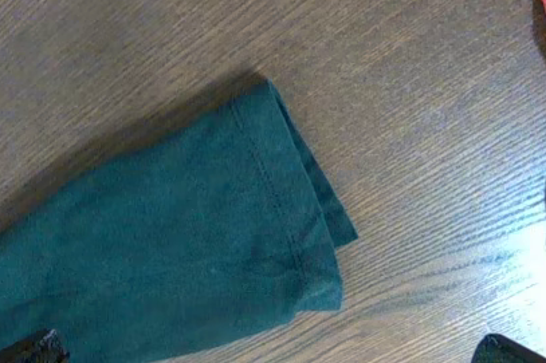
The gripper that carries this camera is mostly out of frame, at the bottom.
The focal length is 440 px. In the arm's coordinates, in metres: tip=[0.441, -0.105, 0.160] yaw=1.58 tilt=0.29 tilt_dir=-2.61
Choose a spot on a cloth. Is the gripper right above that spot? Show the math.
Cloth: at (169, 257)
Where the gripper would land: (309, 207)
Offset right in the picture ≈ -0.084 m
Offset up in the picture ≈ -0.035 m
Picture right, in the arm's axes = (cos(yaw), sin(yaw)) = (cos(1.58), sin(1.58)) = (-0.009, 1.000)
Picture up, in the arm's axes = (-sin(yaw), cos(yaw)) = (-1.000, -0.009)
Move = offset right · picture right + offset up · picture up = -0.084 · (-0.009, 1.000) + (-0.035) · (-1.000, -0.009) = (0.036, -0.084) m
New position = tip + move = (0.441, -0.105) + (0.036, -0.084) = (0.477, -0.189) m
Distance to move = √(0.036² + (-0.084)²) = 0.091 m
Lined up (within 0.02 m)? 0.091 ≥ 0.02, so no
